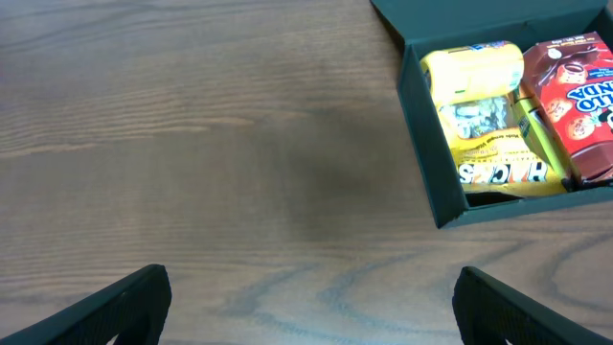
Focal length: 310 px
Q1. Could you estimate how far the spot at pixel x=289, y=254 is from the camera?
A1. 0.340 m

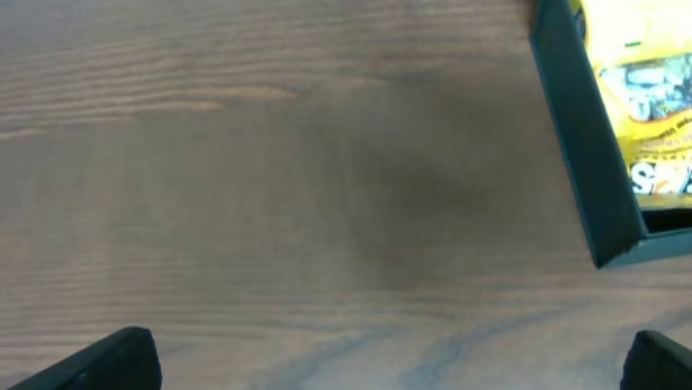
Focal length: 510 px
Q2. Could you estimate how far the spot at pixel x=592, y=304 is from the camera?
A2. 0.313 m

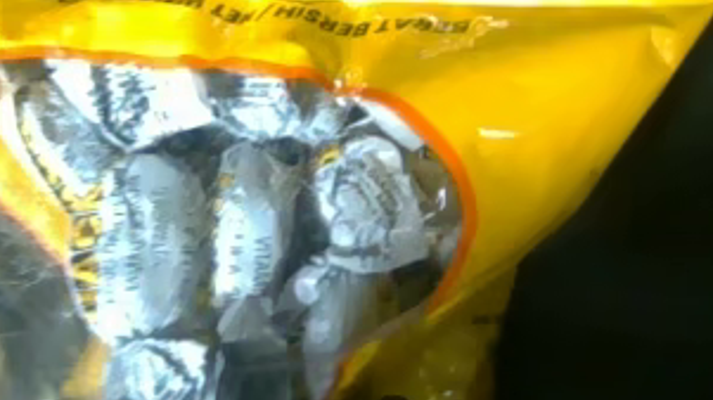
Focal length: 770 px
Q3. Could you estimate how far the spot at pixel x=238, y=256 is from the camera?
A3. 0.088 m

